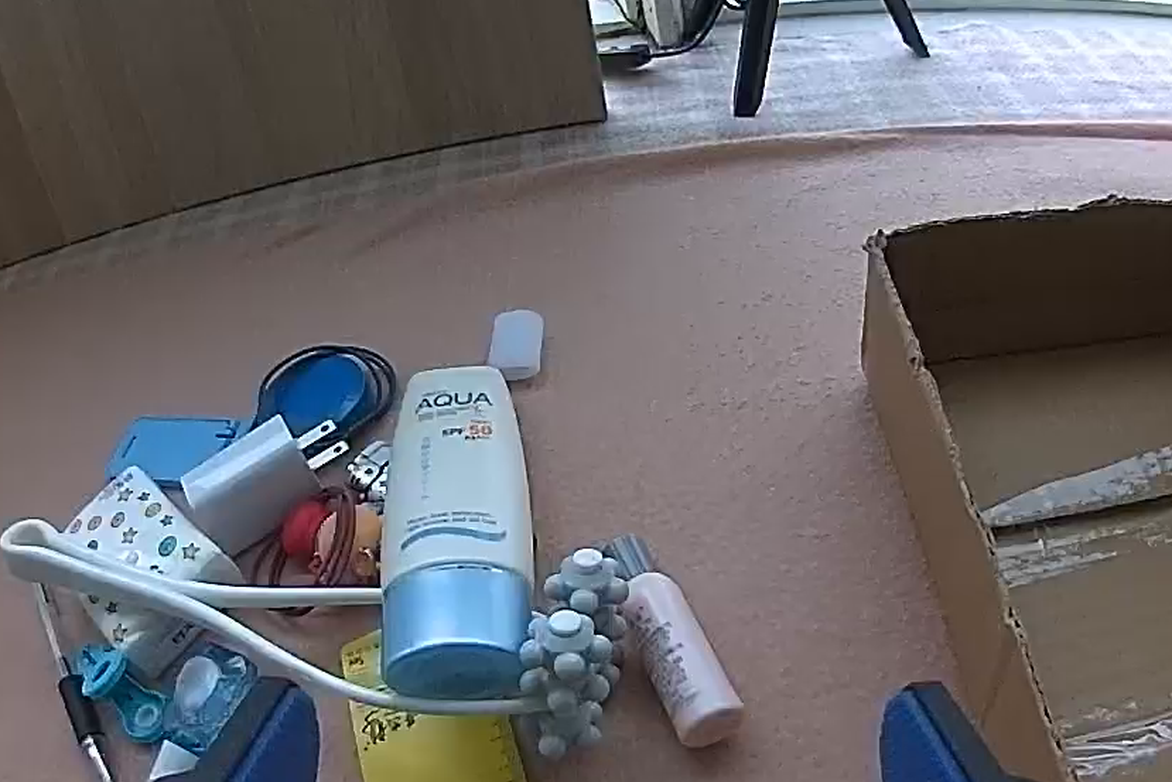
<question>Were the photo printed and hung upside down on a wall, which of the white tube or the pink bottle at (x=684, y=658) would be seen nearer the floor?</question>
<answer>the white tube</answer>
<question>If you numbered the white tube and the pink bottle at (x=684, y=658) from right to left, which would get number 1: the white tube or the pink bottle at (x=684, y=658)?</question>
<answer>the pink bottle</answer>
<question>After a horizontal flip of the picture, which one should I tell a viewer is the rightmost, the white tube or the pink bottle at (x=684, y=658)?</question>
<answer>the white tube</answer>
